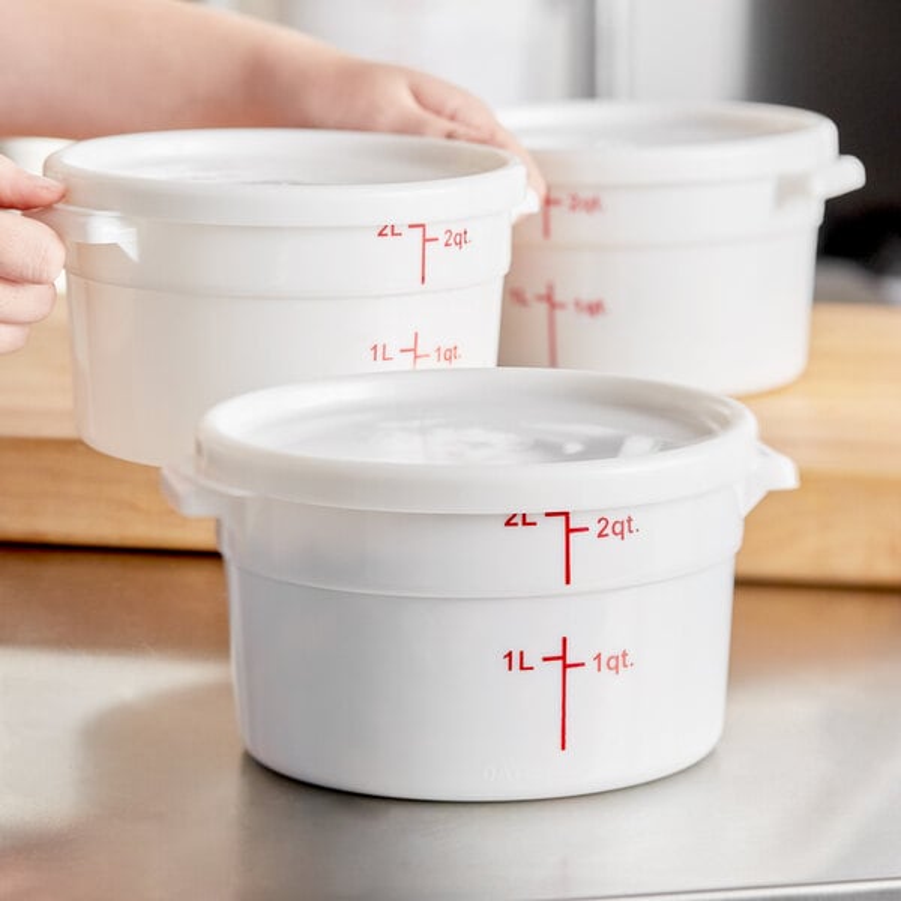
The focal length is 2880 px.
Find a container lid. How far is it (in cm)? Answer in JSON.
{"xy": [475, 440], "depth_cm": 103.8}
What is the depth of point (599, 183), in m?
1.417
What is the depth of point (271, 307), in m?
1.193
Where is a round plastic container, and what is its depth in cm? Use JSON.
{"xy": [478, 575], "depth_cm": 96.8}
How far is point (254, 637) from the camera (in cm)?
101.3
